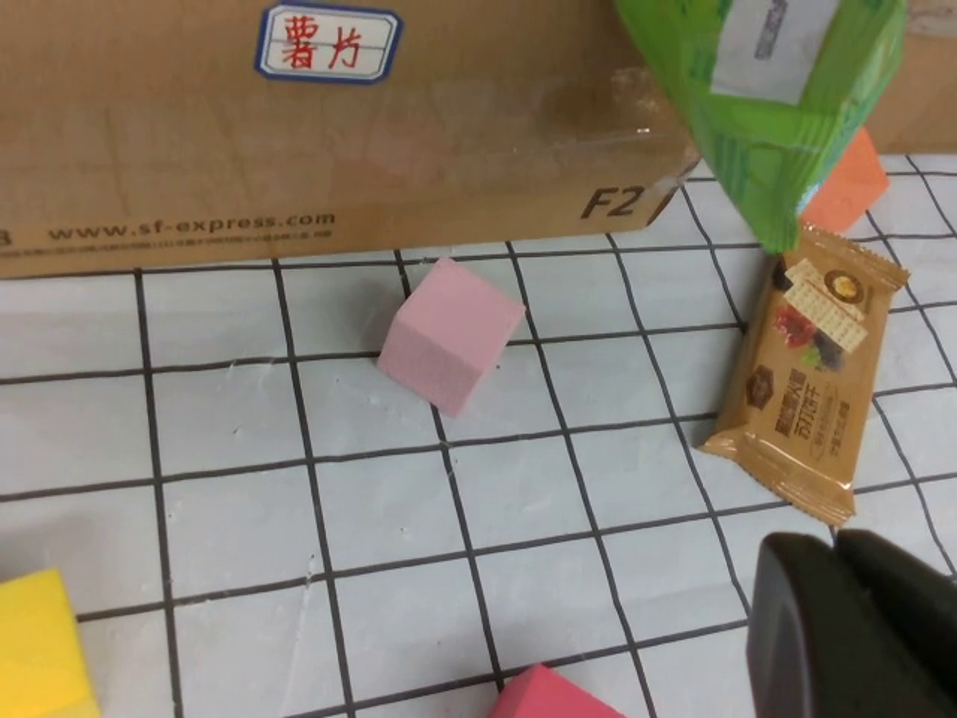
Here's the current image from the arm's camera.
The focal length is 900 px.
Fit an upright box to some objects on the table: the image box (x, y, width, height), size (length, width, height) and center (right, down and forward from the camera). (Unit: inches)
pink cube: [378, 259, 147, 157], [1.4, 1.4, 1.4], [-0.4, -0.2, 12.9] in
brown snack packet: [701, 226, 208, 299], [5.2, 2.4, 0.7], [5.5, 0.0, 15.2] in

